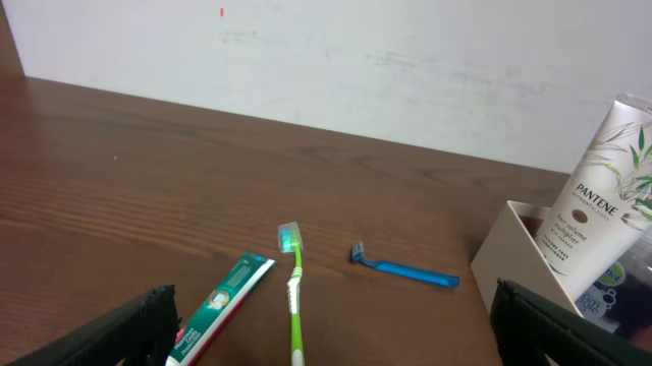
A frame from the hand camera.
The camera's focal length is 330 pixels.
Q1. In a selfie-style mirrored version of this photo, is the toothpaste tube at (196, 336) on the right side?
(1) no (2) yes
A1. 2

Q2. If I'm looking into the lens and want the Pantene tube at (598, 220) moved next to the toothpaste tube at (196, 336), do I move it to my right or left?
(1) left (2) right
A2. 2

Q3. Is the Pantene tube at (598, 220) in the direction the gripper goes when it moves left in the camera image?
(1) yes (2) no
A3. 2

